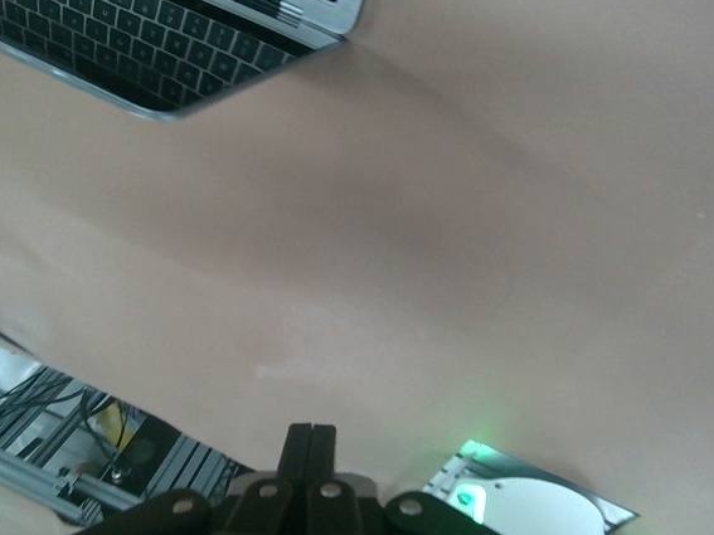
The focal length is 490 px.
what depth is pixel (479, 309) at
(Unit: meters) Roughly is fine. 0.41 meters
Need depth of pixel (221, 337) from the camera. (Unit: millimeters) 531 millimeters
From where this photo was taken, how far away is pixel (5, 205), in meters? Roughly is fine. 0.50 meters
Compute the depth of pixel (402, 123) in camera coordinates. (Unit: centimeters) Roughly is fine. 34 centimeters
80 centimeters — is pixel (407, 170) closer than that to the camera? yes
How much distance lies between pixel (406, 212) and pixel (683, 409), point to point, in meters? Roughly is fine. 0.30 meters
